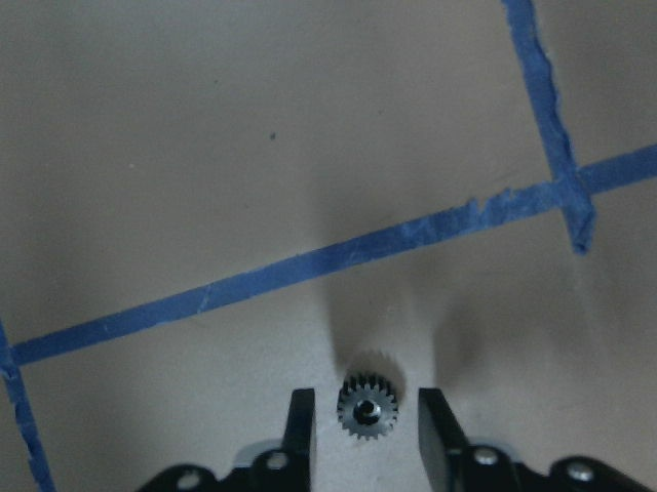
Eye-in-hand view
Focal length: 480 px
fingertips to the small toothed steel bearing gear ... 1.5 cm.
